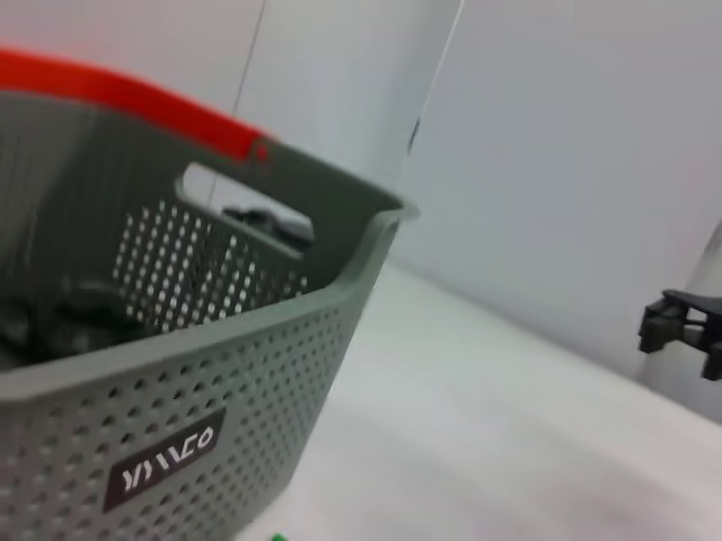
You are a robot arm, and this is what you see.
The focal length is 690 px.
Who's closer to the camera, the point at 124,214 or the point at 461,425? Format: JSON Answer: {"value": "point at 124,214"}
The point at 366,329 is less than 40 cm from camera, true? Format: JSON Answer: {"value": false}
How long would a straight line from the point at 366,329 to the point at 124,214 be in cm? A rough figure will do. Format: JSON Answer: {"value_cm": 31}
Looking at this photo, what's the depth of the point at 681,189 in cm? A rough figure will do. Format: JSON Answer: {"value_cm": 83}
So is the point at 81,267 further from the camera than 30 cm, would you say? Format: JSON Answer: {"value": true}
Is the point at 593,303 more distant from the camera than 53 cm? Format: JSON Answer: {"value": true}
how far away is the point at 457,375 from the camera in this shot
(in cm) A rough figure will do. Format: JSON Answer: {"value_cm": 69}
If you stretched a string from the point at 461,425 straight to the point at 593,303, how long would it be in cm? A rough figure will do. Format: JSON Answer: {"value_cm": 38}
